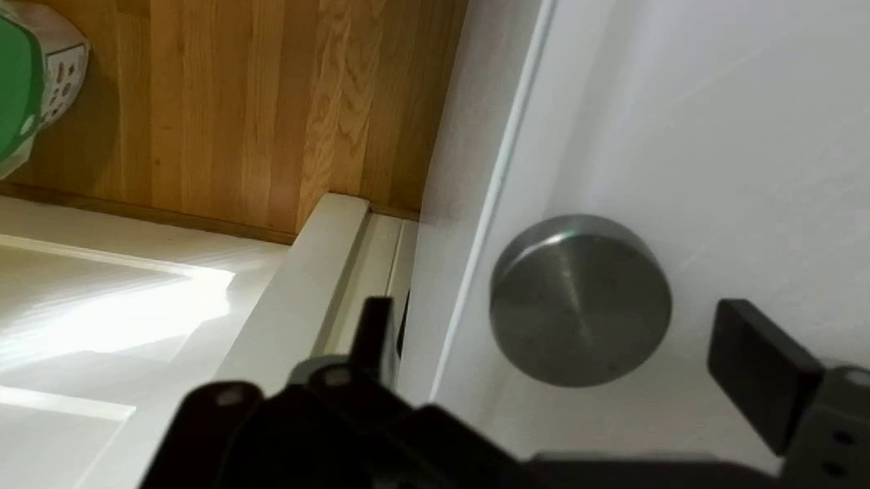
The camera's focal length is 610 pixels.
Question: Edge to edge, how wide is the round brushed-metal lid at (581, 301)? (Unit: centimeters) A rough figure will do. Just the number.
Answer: 4

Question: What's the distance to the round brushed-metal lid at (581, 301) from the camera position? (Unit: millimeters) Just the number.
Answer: 150

